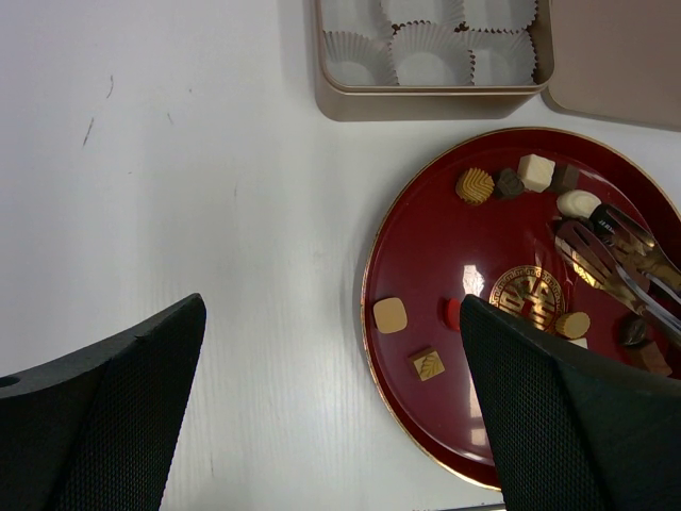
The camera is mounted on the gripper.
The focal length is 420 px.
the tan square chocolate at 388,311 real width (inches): 1.0
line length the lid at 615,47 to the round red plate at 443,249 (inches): 10.2
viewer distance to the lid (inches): 15.3
